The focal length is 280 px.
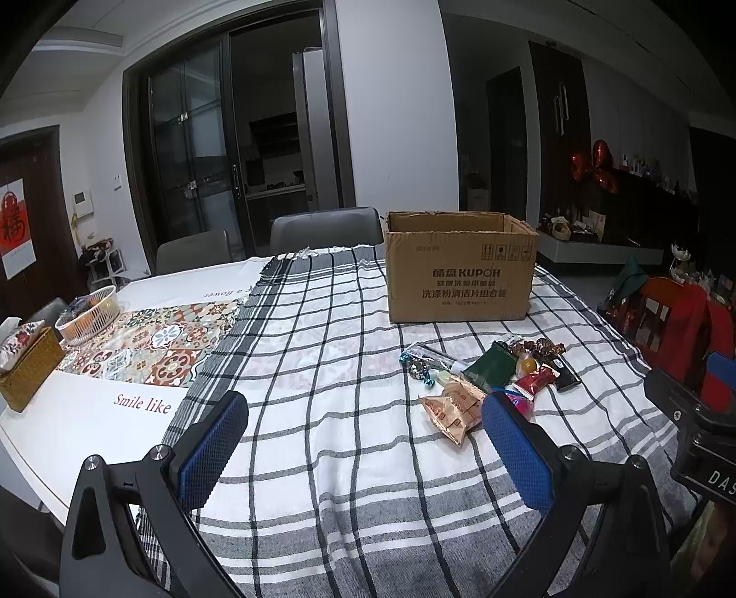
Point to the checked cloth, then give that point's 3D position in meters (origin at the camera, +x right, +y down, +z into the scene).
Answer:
(322, 368), at (-0.057, 0.075, 0.373)

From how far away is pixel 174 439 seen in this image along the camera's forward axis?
264 millimetres

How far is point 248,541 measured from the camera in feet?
0.557

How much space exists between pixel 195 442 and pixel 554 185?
9.572 feet

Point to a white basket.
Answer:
(88, 313)

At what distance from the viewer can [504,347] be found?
34.5 cm

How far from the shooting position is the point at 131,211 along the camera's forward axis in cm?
139.8

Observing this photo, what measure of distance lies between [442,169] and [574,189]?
1708 mm

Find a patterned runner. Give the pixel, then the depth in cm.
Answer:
[152,343], 46.8 cm

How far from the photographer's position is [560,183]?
6.456ft

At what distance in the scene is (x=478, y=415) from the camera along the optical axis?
25.3 centimetres

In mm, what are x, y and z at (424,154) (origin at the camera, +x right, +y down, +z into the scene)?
(327, -865, 1343)

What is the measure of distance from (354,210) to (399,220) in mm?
423

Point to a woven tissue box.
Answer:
(28, 368)

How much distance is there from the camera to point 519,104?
1.961 metres

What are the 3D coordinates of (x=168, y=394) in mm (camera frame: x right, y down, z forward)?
(-295, 122, 339)

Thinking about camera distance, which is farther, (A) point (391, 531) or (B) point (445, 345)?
(B) point (445, 345)

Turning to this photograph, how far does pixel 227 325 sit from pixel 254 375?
177mm

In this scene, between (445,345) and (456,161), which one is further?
(456,161)

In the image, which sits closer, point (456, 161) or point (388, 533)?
point (388, 533)

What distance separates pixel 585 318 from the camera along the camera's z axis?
1.322 feet
